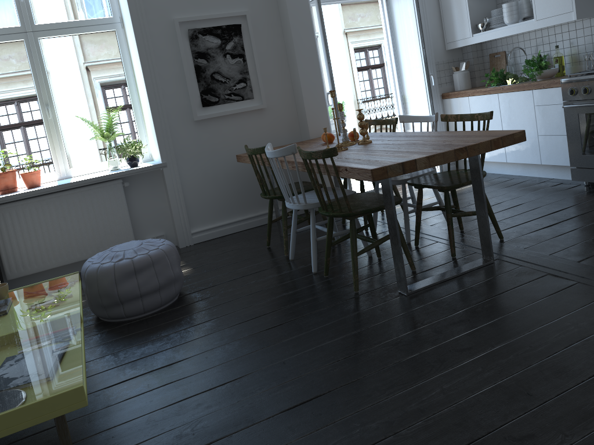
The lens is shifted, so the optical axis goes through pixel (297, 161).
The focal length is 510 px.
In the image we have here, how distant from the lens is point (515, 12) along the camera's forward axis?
15.5 feet

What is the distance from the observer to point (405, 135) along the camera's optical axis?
365cm

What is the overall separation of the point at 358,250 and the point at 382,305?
3.13ft

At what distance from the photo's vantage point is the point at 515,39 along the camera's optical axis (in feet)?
17.0

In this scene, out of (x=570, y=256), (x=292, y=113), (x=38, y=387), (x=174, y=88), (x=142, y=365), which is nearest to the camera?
(x=142, y=365)

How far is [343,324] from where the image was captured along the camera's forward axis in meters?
2.47

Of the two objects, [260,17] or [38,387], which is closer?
[260,17]

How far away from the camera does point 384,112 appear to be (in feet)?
49.4

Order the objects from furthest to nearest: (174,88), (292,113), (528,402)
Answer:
1. (292,113)
2. (174,88)
3. (528,402)

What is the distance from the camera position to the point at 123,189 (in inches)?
170

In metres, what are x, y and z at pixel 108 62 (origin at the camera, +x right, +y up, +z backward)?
(-1.72, 0.90, -4.66)

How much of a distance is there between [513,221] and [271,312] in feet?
6.19

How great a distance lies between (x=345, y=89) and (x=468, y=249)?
37.9 feet

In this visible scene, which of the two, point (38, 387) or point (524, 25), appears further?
point (38, 387)

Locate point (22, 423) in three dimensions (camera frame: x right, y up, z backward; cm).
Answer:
(-77, -74, -144)

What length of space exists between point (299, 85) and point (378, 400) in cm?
329

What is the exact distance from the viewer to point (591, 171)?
3974 millimetres

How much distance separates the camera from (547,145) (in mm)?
4475

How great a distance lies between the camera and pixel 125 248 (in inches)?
125

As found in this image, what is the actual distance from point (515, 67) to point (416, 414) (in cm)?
436

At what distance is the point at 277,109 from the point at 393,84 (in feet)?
5.79

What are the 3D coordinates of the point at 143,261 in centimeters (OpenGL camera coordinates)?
(-91, -59, -303)
